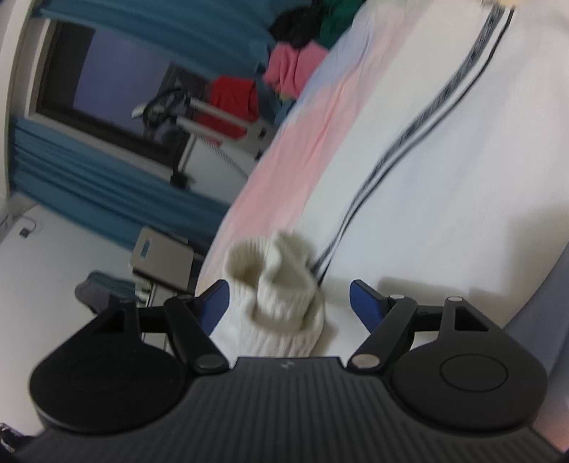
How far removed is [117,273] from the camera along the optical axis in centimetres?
185.2

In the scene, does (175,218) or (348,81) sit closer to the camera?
(348,81)

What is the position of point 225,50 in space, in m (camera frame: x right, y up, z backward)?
(-0.349, 1.042, -1.257)

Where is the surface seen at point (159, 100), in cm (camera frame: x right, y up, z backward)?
(-58.0, 59.9, -102.2)

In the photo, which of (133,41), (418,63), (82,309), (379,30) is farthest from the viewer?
(82,309)

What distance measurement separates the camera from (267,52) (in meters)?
1.258

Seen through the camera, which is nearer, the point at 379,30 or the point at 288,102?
the point at 379,30

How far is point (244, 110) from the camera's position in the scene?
1235 mm

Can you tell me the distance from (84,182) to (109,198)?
0.859ft

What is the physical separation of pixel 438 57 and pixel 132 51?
190.2 centimetres

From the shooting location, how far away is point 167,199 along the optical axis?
178.8 centimetres

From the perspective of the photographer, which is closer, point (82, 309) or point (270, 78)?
point (270, 78)

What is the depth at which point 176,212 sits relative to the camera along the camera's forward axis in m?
1.879

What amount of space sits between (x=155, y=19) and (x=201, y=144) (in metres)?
0.931

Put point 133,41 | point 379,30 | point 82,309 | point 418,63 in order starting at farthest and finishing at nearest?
point 82,309
point 133,41
point 379,30
point 418,63

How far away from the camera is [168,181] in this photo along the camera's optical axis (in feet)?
5.913

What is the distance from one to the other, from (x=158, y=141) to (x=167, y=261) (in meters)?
0.922

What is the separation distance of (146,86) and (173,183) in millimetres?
748

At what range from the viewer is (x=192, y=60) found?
1242 millimetres

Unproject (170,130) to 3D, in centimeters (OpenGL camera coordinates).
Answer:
(-81.6, 71.2, -168.8)

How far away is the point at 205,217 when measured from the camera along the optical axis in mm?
1940

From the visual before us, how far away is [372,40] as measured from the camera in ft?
1.130

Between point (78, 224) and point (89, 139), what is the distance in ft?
2.480
